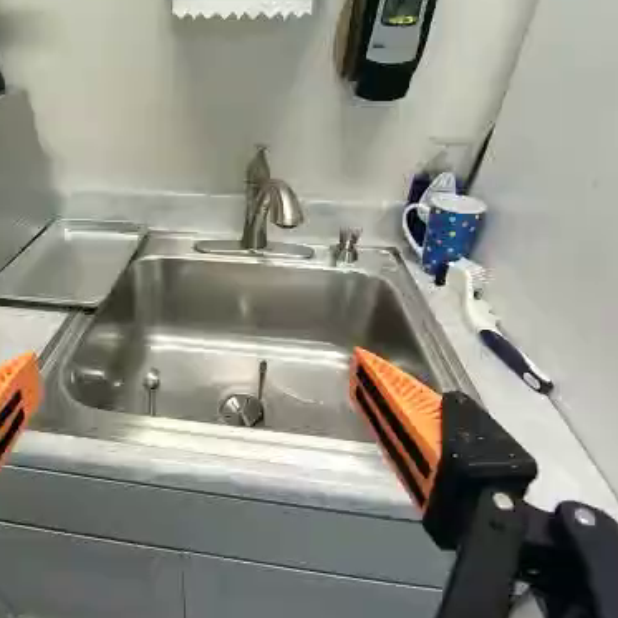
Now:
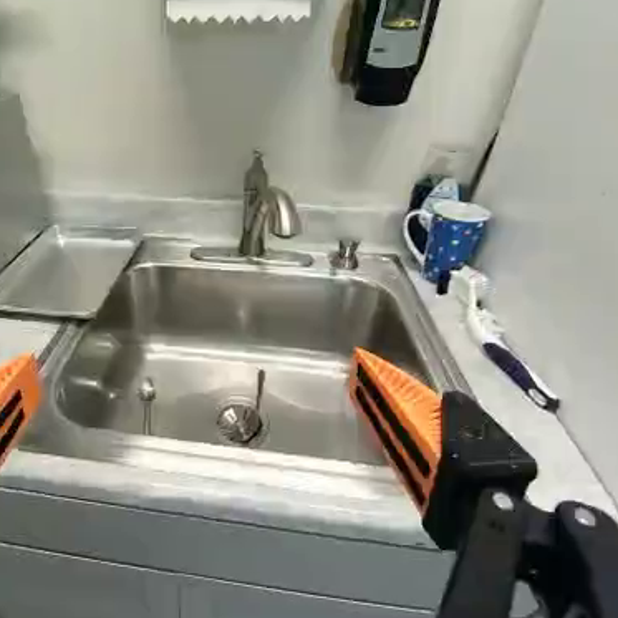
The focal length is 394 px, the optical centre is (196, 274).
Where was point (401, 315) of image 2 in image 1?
[400, 306]
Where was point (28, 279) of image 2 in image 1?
[36, 270]
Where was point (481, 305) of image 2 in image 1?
[478, 295]
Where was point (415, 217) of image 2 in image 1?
[413, 210]
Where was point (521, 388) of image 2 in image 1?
[515, 372]
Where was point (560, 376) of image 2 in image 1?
[552, 359]
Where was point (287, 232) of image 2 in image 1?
[289, 224]
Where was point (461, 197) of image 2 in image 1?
[458, 191]
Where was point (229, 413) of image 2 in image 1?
[232, 402]
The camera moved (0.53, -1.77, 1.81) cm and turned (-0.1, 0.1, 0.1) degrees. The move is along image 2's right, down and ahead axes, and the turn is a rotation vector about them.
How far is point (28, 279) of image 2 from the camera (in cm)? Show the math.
Same point in image 1: (36, 270)
Lens distortion: small
Without the rotation = (36, 270) rotated by (0.1, -0.1, -0.1) degrees = (35, 270)
Parallax in y = 270 - 279 = -9 px, too small to triangulate
Estimated depth ≈ 78.3 cm
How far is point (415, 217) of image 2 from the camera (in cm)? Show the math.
Same point in image 1: (413, 210)
Lens distortion: small
Without the rotation = (413, 210) rotated by (0.1, -0.1, -0.1) degrees = (412, 209)
Parallax in y = 209 - 217 = -8 px, too small to triangulate
Estimated depth ≈ 76.8 cm
